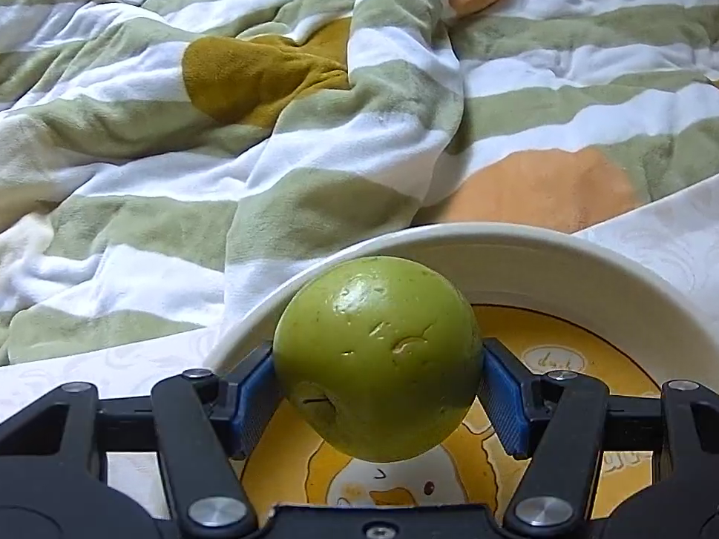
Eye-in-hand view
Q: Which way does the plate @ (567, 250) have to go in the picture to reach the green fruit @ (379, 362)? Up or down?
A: down
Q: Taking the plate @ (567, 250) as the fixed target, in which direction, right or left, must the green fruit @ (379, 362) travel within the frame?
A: right
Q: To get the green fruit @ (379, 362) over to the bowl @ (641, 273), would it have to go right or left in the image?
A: right
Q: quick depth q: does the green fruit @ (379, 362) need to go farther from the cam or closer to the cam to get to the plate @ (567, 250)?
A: farther
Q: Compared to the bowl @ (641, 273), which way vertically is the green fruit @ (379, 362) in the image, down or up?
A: down
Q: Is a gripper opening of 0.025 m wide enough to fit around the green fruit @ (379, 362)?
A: No
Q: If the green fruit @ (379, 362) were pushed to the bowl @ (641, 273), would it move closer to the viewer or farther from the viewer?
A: farther
